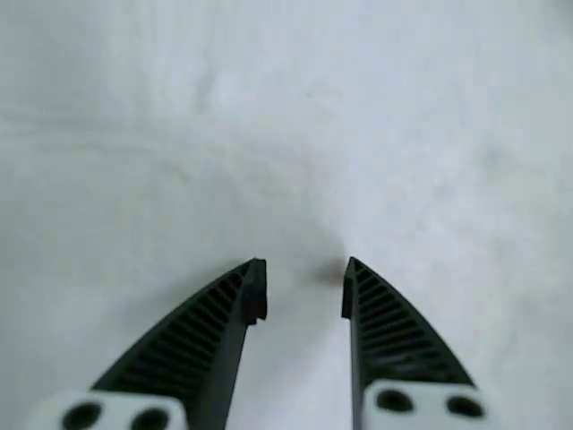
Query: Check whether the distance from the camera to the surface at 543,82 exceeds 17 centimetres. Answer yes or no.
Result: no
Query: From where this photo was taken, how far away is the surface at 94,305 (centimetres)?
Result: ~12.9 centimetres
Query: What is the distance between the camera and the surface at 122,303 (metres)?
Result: ~0.129 metres
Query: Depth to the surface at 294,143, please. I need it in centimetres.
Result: ~12.3 centimetres
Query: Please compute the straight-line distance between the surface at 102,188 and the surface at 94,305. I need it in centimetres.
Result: ~3.7 centimetres
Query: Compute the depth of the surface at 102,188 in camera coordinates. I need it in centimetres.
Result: ~12.5 centimetres
